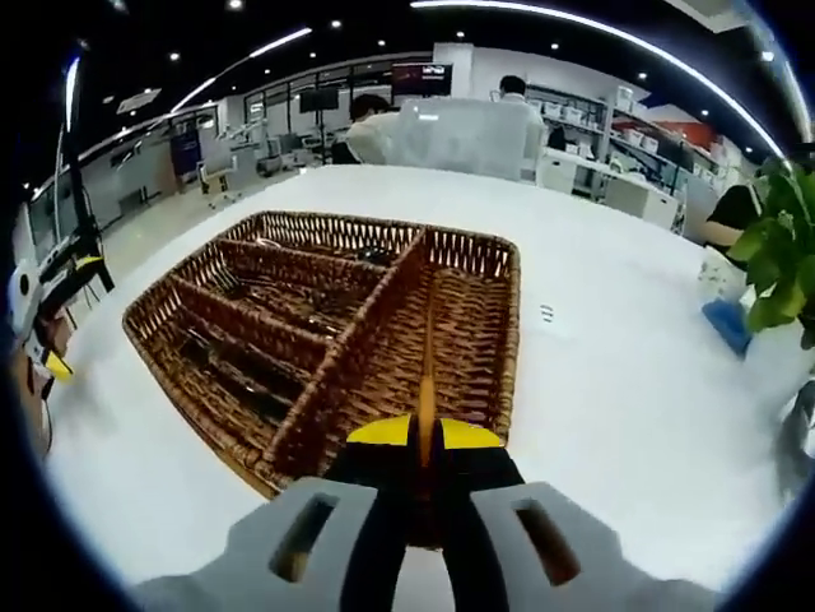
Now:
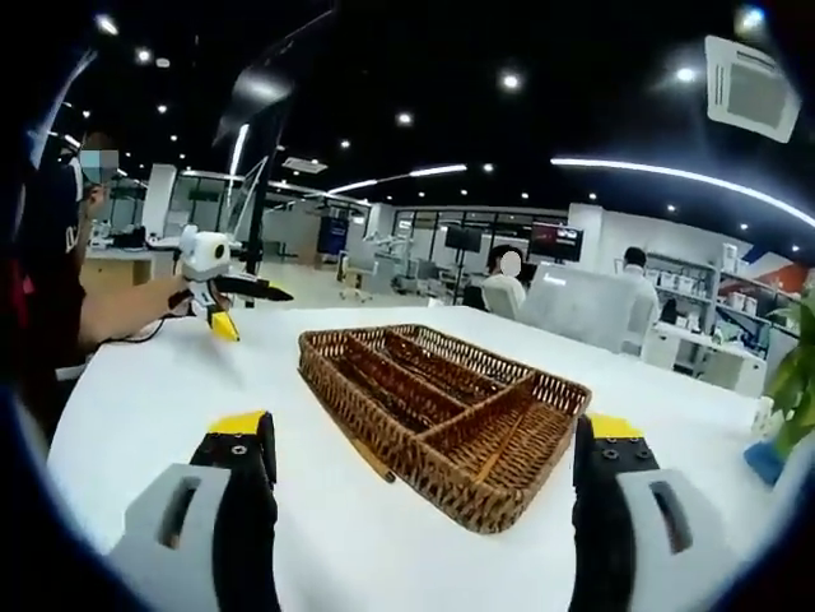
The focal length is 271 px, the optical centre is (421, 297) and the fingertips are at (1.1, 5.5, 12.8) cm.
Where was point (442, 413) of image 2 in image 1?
[303, 355]
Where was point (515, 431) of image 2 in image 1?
[430, 332]
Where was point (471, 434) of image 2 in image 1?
[355, 370]
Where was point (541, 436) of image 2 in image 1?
[463, 331]
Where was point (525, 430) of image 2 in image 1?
[437, 327]
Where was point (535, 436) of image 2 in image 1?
[455, 334]
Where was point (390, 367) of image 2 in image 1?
[221, 307]
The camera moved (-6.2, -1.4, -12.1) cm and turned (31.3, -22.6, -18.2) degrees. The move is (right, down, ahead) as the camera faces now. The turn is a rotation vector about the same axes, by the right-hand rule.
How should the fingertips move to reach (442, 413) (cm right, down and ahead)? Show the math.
Match in image 1: (303, 355)
Lens distortion: too large to triangulate
Depth by eye ≈ 27.0 cm
Right of the camera ≈ 2.2 cm
Down from the camera ≈ 12.5 cm
From the fingertips = (right, down, depth) − fingertips = (2.2, 12.5, 27.0) − (1.1, 5.5, 12.8) = (1.1, 7.0, 14.2) cm
Would closing now pinch that exact spot? no
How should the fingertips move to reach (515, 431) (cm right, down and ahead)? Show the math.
Match in image 1: (430, 332)
Lens distortion: too large to triangulate
Depth by eye ≈ 27.4 cm
Right of the camera ≈ 10.9 cm
Down from the camera ≈ 15.7 cm
From the fingertips = (right, down, depth) − fingertips = (10.9, 15.7, 27.4) − (1.1, 5.5, 12.8) = (9.8, 10.2, 14.6) cm
Would closing now pinch that exact spot? no
